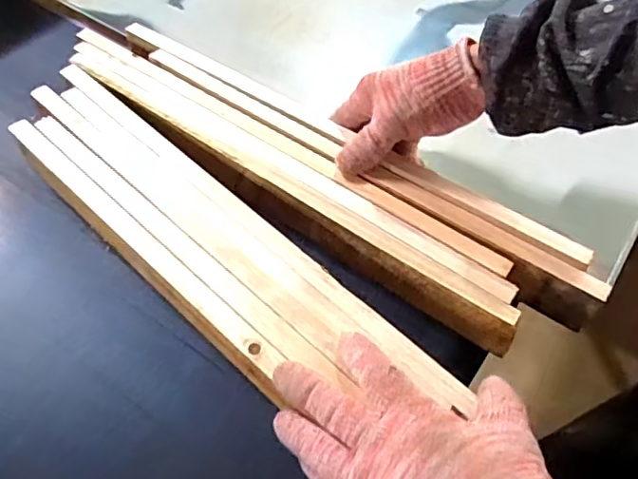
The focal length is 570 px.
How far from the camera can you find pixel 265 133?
0.52 meters

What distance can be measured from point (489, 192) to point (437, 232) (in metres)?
0.69

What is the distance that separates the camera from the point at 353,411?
34.3 cm

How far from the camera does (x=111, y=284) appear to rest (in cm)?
47.9

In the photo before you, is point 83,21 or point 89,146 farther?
point 83,21

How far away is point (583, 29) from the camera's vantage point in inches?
15.89

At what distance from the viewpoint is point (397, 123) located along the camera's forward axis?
1.511 ft

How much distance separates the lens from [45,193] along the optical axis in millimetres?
535

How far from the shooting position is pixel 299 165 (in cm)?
49.8

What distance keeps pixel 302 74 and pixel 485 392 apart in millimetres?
435

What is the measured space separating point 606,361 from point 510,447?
4.043 ft

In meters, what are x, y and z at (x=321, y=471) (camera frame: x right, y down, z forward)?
(0.001, 0.141, 0.348)

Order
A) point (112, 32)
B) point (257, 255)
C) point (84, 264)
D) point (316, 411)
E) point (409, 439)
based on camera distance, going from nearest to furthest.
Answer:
point (409, 439) < point (316, 411) < point (257, 255) < point (84, 264) < point (112, 32)

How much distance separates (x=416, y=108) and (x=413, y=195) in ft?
0.23

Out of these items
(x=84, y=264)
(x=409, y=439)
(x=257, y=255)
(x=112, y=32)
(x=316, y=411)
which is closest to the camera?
(x=409, y=439)

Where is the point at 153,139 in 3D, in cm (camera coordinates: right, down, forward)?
(-15.0, -9.0, 51.6)

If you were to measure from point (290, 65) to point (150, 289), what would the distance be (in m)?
0.33

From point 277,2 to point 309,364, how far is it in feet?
1.58

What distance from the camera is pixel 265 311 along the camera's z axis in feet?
1.35

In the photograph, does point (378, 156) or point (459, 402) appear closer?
point (459, 402)

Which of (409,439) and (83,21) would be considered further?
(83,21)

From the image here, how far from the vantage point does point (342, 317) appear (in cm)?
41.1

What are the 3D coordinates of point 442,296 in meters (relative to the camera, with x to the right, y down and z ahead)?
(0.095, 0.043, 0.436)
